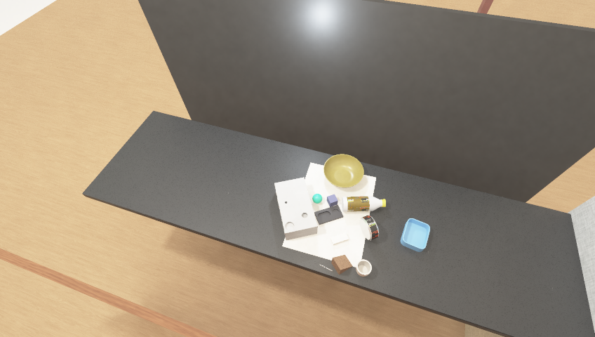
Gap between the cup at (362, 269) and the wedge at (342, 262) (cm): 1.5 centimetres
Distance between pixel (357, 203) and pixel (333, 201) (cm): 9.2 centimetres
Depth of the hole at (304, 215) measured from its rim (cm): 1.2 centimetres
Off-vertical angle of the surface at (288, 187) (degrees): 90°
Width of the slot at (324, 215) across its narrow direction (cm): 2.7 centimetres
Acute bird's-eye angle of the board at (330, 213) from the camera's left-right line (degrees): 18°
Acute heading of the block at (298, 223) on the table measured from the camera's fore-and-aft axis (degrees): 11°
